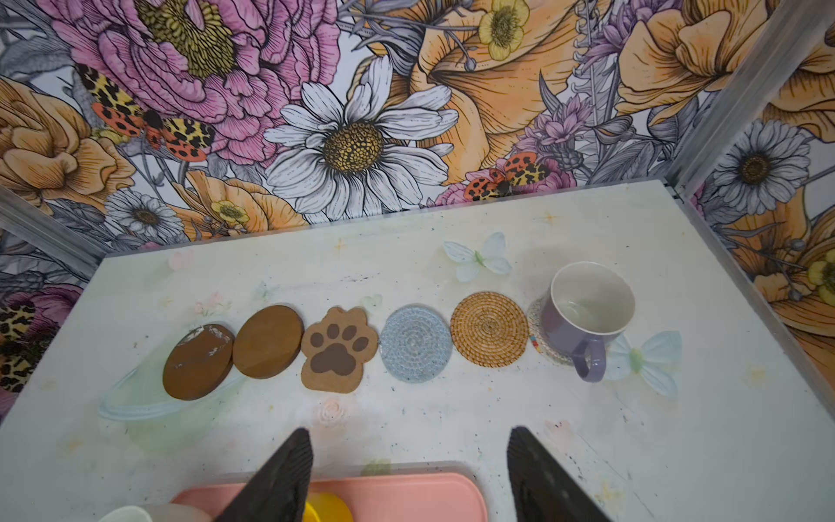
[INFO] TCP centering move for the yellow cup: 8.2 centimeters left, 21.9 centimeters down.
[INFO] the brown disc coaster at <488, 325> ahead of fingertips along the gripper's axis: 28.1 centimeters.
[INFO] sideways offset of the brown disc coaster at <488, 325> from fingertips: 11.8 centimeters right.
[INFO] fingertips to the yellow cup along approach axis: 9.7 centimeters.
